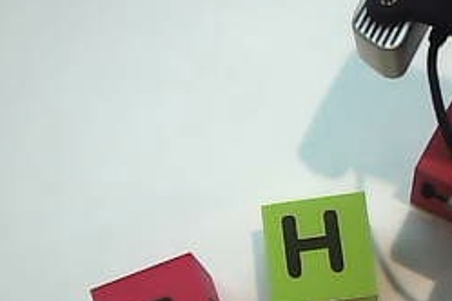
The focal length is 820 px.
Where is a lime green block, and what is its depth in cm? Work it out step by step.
Position in the image: (320, 252)
Edge pixels: (268, 265), (372, 252)
Apparent size = √((372 − 268)² + (265 − 252)²) = 105 px
Physical size ≈ 4.9 cm
Distance = focal length × physical size / apparent size = 820 × 4.9 / 105 = 38.3 cm
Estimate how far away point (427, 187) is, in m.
0.405
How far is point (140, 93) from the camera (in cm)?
46.7
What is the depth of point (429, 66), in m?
0.353
